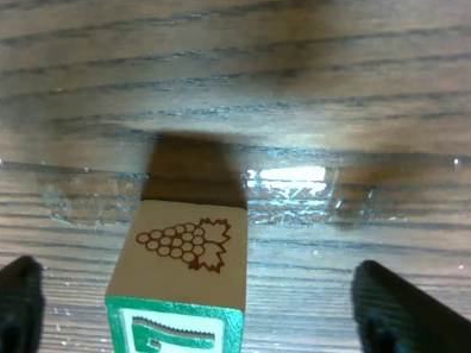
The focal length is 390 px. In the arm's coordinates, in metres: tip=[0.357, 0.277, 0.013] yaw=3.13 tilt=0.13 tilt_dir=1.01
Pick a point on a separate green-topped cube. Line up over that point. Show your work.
Separate green-topped cube: pixel (175, 300)
Where the gripper would land: (206, 279)
Offset right in the image ≈ -0.005 m
Offset up in the image ≈ 0.010 m (measured in the arm's xy plane; from this camera angle, the point appears below the landing spot)
Image right, in the arm's axes = (cos(yaw), sin(yaw)) = (cos(3.13), sin(3.13)) = (-1.000, 0.012)
Image up, in the arm's axes = (-sin(yaw), cos(yaw)) = (-0.012, -1.000)
Move = offset right * image right + offset up * image up = -0.005 * (-1.000, 0.012) + 0.010 * (-0.012, -1.000) = (0.005, -0.010) m
Goal = tip + move = (0.357, 0.277) + (0.005, -0.010) = (0.362, 0.267) m
Distance to move = sqrt(0.005^2 + (-0.010)^2) = 0.011 m
Lined up before moving (within 0.02 m)? 0.011 < 0.02, so yes
